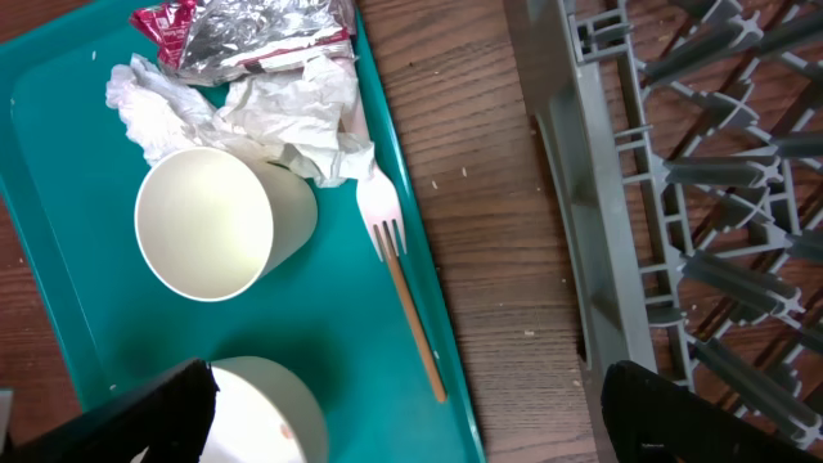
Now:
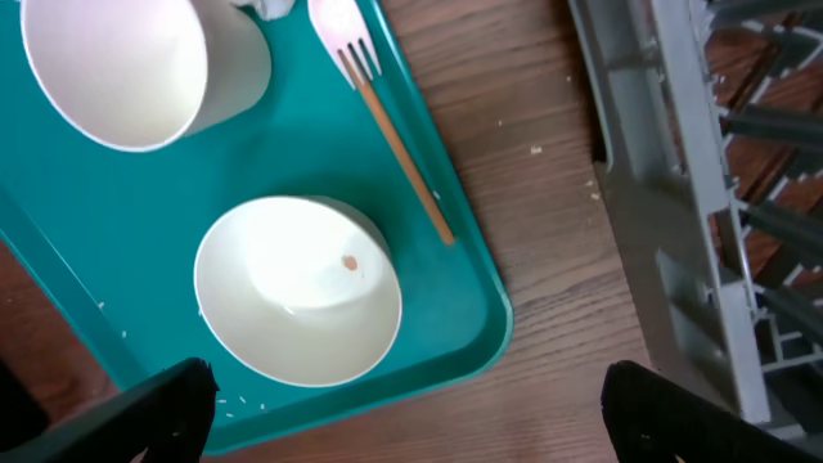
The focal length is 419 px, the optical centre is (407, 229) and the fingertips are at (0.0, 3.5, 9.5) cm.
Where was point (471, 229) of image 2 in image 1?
[461, 390]
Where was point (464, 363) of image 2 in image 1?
out of view
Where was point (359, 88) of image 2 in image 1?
[386, 260]
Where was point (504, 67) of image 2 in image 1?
[511, 261]
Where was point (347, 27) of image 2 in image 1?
[385, 208]
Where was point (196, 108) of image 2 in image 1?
[259, 270]
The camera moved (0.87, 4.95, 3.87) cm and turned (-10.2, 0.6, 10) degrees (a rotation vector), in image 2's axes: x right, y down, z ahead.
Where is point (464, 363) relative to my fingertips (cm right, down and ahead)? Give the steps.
Same point in image 1: out of view, so can't triangulate
Estimated depth ≈ 27.8 cm
Right of the camera = (x − centre x) × depth / focal length = (464 − 407) × 27.8 / 419 = 3.8 cm
Down from the camera = (y − centre y) × depth / focal length = (363 − 229) × 27.8 / 419 = 8.9 cm
Offset = (right, down, depth) − fingertips = (3.8, 8.9, 27.8) − (0.0, 3.5, 9.5) = (3.8, 5.4, 18.3) cm
Between the fingers? no
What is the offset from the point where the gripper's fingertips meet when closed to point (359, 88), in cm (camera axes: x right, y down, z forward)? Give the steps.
Same point in image 1: (386, 260)
Lens distortion: small
Without the rotation = (386, 260) rotated by (10.2, -0.6, -10) degrees = (381, 189)
Shift in y = 189 − 88 = 101 px
Pixels from centre = 189 − 229 = -40 px
Depth = (focal length × move down − pixels from centre × move ahead) / shift = (419 × 4.95 − (-40) × 3.87) / 101 = (2074.05 − (-154.8)) / 101 = 2228.85 / 101 = 22.1 cm
Right of the camera = (x − centre x) × depth / focal length = (359 − 407) × 22.1 / 419 = -2.5 cm
Down from the camera = (y − centre y) × depth / focal length = (88 − 229) × 22.1 / 419 = -7.4 cm
Offset = (right, down, depth) − fingertips = (-2.5, -7.4, 22.1) − (0.0, 3.5, 9.5) = (-2.5, -10.9, 12.6) cm
Between the fingers? no
